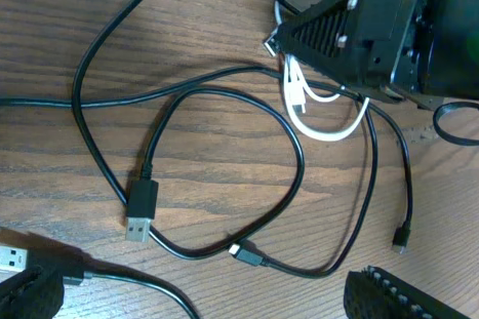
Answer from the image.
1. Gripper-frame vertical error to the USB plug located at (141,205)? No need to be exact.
Down by 3 cm
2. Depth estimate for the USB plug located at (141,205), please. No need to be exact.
Approx. 18 cm
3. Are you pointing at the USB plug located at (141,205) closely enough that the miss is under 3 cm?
No
